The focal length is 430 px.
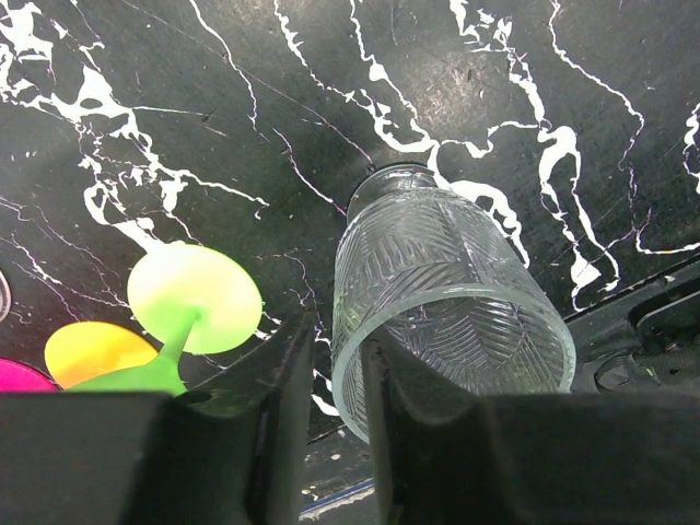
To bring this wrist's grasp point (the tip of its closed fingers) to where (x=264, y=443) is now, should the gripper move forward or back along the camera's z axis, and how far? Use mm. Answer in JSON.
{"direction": "back", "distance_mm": 65}

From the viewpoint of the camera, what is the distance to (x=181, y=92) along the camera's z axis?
0.186 metres

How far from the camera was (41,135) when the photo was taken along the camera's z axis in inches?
7.67

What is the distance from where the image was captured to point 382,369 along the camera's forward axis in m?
0.098

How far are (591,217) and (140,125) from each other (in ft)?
0.731

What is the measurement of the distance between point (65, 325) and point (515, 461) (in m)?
0.281

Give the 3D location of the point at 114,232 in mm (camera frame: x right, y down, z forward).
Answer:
(-118, -17, 221)

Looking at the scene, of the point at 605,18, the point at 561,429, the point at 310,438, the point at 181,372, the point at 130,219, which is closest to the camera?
the point at 561,429

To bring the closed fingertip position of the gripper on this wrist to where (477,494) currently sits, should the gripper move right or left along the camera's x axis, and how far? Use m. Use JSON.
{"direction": "right", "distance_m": 0.017}

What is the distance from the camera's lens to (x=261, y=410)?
3.16 inches

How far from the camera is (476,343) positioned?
162 mm

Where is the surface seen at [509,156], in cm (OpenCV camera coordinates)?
(7.8, -5.1, 20.0)

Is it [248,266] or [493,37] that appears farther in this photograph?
[248,266]

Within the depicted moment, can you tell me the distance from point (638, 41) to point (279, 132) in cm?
15.6

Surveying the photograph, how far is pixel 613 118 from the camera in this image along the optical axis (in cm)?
19.1

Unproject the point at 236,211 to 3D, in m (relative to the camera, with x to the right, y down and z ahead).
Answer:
(-0.053, -0.027, 0.215)

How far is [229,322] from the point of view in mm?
248

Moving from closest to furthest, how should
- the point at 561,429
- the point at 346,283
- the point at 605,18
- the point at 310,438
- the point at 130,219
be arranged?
the point at 561,429
the point at 346,283
the point at 605,18
the point at 130,219
the point at 310,438

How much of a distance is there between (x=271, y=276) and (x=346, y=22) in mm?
128

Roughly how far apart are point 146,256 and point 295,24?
0.138 m

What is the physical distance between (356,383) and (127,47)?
0.537ft

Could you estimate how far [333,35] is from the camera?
174mm

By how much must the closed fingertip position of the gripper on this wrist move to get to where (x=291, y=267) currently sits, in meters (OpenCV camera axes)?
(-0.025, -0.018, 0.082)

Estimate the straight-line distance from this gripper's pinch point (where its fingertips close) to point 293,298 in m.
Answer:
0.096

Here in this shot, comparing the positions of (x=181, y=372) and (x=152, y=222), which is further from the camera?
(x=181, y=372)

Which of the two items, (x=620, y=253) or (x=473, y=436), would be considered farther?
(x=620, y=253)

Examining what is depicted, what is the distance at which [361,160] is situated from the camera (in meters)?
0.201
